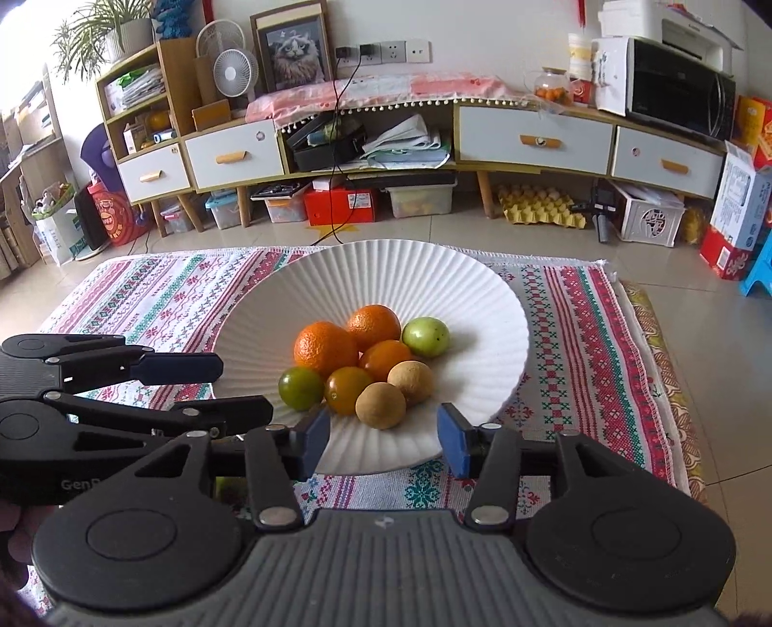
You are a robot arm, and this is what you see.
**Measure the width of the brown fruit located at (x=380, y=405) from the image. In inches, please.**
1.0in wide.

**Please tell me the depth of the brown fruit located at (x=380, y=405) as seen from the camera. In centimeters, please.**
I'd say 18.1cm.

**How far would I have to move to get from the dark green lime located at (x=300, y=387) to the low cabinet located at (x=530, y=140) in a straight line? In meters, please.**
Around 0.998m.

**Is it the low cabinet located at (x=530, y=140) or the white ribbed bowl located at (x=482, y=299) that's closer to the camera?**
I'd say the white ribbed bowl.

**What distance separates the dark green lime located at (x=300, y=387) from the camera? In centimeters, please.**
It's about 20.1cm away.

